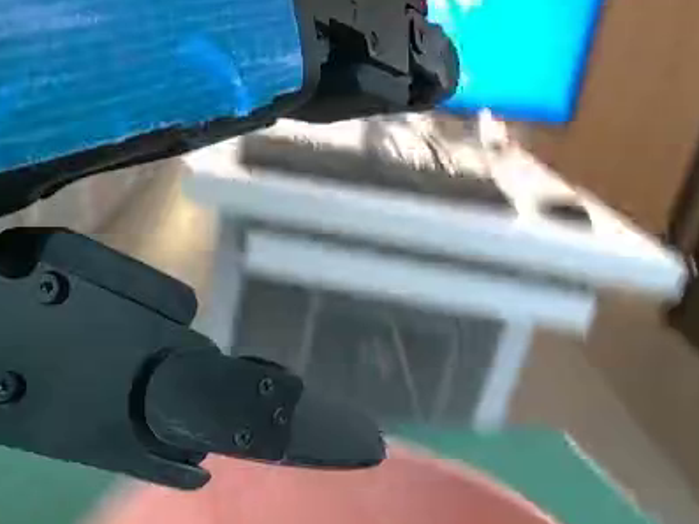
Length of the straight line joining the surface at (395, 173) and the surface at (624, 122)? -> 2519mm
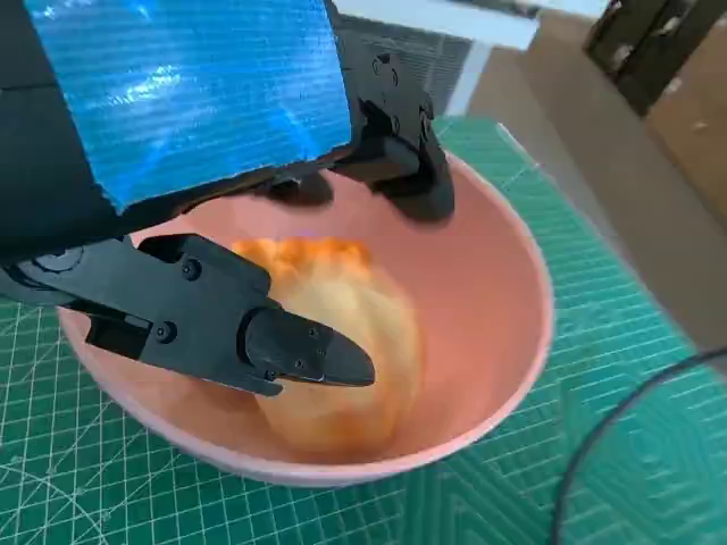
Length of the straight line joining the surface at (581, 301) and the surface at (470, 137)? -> 212mm
